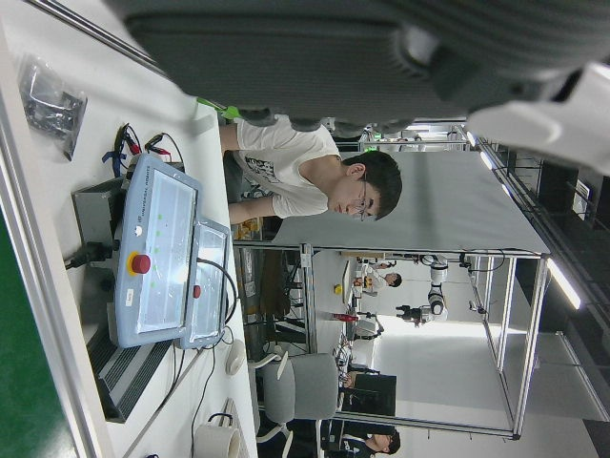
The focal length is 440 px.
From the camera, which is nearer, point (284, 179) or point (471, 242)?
point (284, 179)

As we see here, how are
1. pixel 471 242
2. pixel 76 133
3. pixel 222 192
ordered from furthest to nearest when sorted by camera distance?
1. pixel 471 242
2. pixel 222 192
3. pixel 76 133

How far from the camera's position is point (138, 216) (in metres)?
0.678

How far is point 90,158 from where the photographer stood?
0.715 m

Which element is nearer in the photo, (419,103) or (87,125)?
(419,103)

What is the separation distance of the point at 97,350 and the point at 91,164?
0.298m

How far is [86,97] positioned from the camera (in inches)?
27.14

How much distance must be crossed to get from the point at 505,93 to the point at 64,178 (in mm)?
699

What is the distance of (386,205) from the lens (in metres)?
1.211

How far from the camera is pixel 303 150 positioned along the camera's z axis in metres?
1.246

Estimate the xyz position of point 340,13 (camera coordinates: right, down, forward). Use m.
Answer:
(0.006, -0.037, 0.076)

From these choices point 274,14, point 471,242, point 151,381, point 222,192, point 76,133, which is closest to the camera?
point 274,14

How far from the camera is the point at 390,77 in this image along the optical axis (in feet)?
0.292

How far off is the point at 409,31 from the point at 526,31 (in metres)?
0.019

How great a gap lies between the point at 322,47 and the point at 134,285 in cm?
66.1

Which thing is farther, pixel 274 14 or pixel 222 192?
pixel 222 192

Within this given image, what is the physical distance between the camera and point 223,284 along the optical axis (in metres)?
1.031

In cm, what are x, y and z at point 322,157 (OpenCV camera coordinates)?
(4.6, -19.7, 125.6)

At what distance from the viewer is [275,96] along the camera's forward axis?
0.102m

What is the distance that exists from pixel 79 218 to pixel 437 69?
695mm

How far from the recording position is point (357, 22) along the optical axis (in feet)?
0.253

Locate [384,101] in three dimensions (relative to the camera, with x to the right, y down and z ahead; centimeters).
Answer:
(1.7, -2.8, 9.8)

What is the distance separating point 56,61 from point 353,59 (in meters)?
0.713
